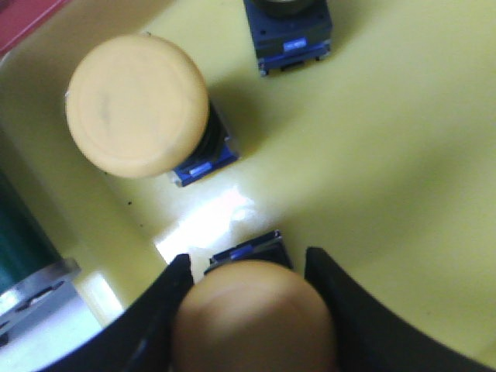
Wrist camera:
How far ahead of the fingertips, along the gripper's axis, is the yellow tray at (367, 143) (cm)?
Still 6.3 cm.
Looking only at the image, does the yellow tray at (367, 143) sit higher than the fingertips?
Yes.
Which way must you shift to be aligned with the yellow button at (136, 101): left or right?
That's left.
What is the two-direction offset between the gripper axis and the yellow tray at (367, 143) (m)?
Shift 0.049 m right and 0.026 m up.
